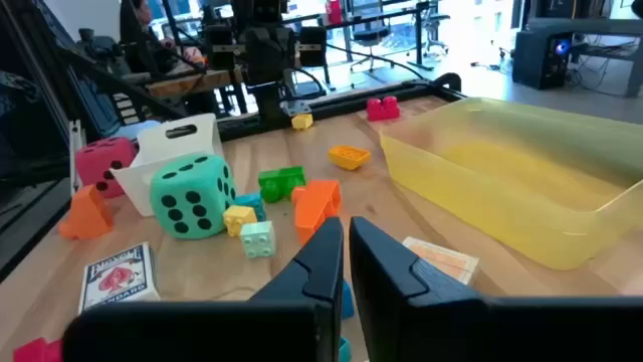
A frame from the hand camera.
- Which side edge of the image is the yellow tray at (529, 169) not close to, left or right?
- left
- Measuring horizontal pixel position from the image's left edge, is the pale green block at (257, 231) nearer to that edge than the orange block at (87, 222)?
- no
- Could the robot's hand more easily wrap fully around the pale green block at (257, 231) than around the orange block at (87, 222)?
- yes
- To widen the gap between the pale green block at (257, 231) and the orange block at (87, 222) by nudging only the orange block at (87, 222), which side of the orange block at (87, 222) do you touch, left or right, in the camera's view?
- right
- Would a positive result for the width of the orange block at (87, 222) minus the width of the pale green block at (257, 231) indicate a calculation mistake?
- no
